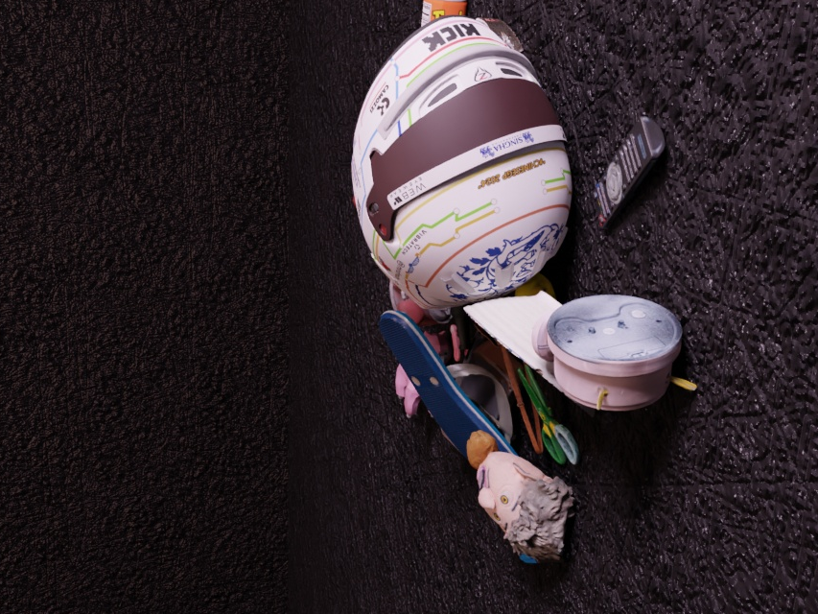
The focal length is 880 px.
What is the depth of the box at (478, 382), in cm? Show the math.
Edge pixels: (447, 364), (514, 439)
Actual size parallel to the image plane ≈ 13.7 cm
Size in pixels = √((514 − 447)² + (439 − 364)²) = 101 px
Depth = focal length × actual size / size in pixels = 880 × 13.7 / 101 = 119.4 cm
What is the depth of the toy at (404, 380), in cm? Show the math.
Edge pixels: (440, 333), (407, 417)
Actual size parallel to the image plane ≈ 14.7 cm
Size in pixels = √((440 − 407)² + (417 − 333)²) = 90 px
Depth = focal length × actual size / size in pixels = 880 × 14.7 / 90 = 143.7 cm
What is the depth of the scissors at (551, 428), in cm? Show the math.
Edge pixels: (517, 370), (575, 465)
Actual size parallel to the image plane ≈ 12.6 cm
Size in pixels = √((575 − 517)² + (465 − 370)²) = 111 px
Depth = focal length × actual size / size in pixels = 880 × 12.6 / 111 = 99.9 cm
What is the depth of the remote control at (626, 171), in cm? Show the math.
Edge pixels: (662, 129), (598, 221)
Actual size parallel to the image plane ≈ 10.7 cm
Size in pixels = √((662 − 598)² + (221 − 129)²) = 112 px
Depth = focal length × actual size / size in pixels = 880 × 10.7 / 112 = 84.1 cm
